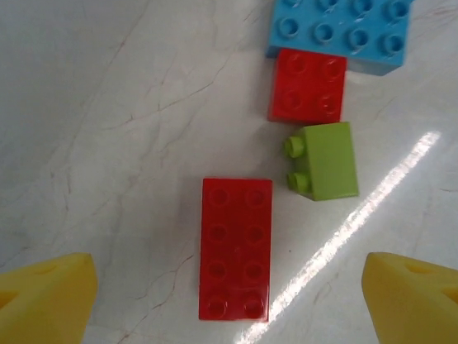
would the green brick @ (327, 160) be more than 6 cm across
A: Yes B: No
B
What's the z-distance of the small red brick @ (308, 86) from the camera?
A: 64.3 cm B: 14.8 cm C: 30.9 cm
B
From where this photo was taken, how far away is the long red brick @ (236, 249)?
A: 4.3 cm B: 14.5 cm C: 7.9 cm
B
